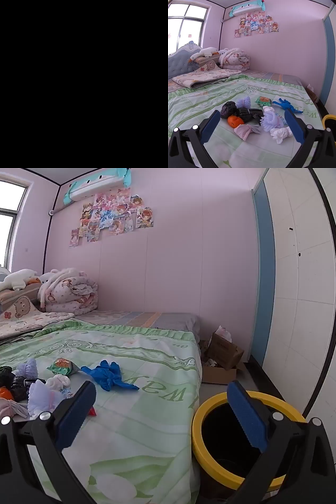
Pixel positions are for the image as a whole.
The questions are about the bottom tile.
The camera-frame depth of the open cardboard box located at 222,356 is 1413 mm.
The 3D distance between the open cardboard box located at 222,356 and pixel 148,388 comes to 1176 mm.
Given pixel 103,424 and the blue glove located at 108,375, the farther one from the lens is the blue glove located at 108,375.
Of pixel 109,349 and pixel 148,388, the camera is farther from pixel 109,349.
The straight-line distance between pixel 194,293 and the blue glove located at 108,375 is 1434 mm.
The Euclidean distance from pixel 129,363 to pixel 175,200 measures 1844 mm.
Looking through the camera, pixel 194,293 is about 1622 mm away.
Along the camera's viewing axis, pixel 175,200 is 1355 mm out.
